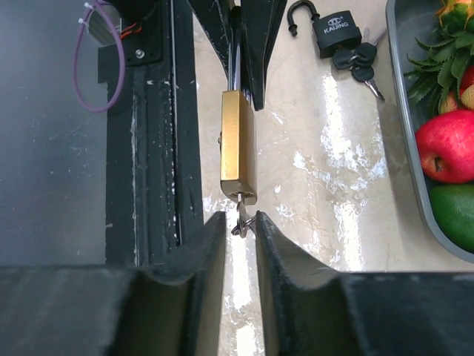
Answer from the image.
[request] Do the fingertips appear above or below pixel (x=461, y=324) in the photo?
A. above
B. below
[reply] A
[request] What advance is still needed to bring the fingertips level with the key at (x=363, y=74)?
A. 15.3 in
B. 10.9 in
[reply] B
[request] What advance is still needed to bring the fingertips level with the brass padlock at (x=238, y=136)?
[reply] 0.8 in.
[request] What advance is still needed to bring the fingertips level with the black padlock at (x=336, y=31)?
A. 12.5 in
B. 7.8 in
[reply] A
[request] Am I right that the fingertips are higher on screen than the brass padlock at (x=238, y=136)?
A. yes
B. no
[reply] B
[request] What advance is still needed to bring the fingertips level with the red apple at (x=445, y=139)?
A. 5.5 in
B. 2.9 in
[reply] A
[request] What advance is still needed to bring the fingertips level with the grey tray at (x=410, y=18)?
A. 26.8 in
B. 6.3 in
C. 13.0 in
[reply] C
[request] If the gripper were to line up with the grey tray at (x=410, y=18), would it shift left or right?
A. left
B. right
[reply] B
